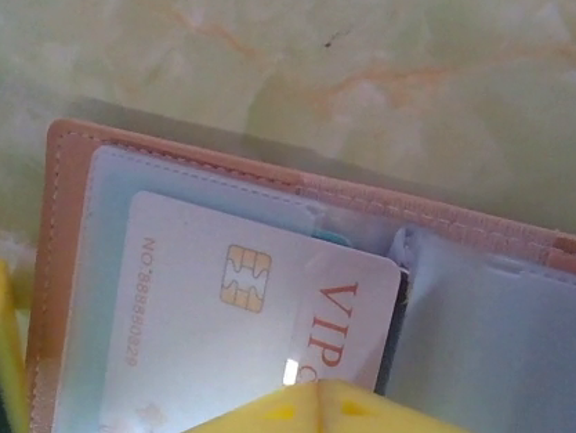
How much is the distance from the surface at (207, 274) to the surface at (97, 370)?
(A) 0.064 m (B) 0.038 m
(B) 0.038 m

For this image, is the camera closer to the surface at (300, 248) or not, when compared with the surface at (97, 370)?
(A) No (B) Yes
(B) Yes

As seen in the photo, which lies farther from the camera: the surface at (522, 75) or the surface at (207, 274)?
(A) the surface at (207, 274) (B) the surface at (522, 75)
(A) the surface at (207, 274)

Quick check: how far is the surface at (300, 248) from the surface at (130, 75)?
(A) 0.038 m (B) 0.026 m (C) 0.054 m (D) 0.078 m
(C) 0.054 m

Is the surface at (130, 75) less than 0.07 m away from where the picture was taken?
(A) Yes (B) No
(B) No

depth of the surface at (224, 116)
(A) 0.363 m (B) 0.662 m (C) 0.109 m (D) 0.198 m
(C) 0.109 m

Tell me the distance between the surface at (224, 116) and the surface at (156, 378).
(A) 0.033 m (B) 0.056 m
(B) 0.056 m

